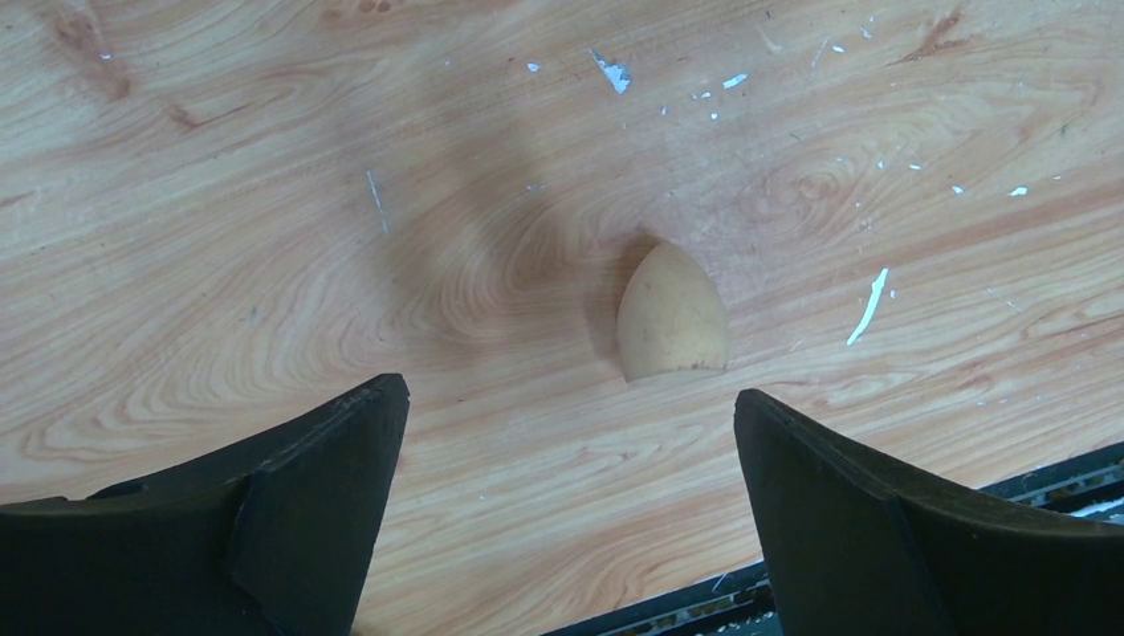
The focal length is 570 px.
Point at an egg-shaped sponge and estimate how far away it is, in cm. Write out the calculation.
Position in the image: (672, 316)
Opposite edges: (661, 241), (678, 377)
Apparent size = sqrt((678 - 661)^2 + (377 - 241)^2) = 137 px
Actual size ≈ 4.8 cm
Distance from the camera = focal length * actual size / apparent size = 570 * 4.8 / 137 = 20.0 cm
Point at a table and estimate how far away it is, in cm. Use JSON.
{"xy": [265, 199], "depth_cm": 19.7}
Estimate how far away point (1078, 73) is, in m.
0.21
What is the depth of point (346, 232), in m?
0.20
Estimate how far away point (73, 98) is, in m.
0.18
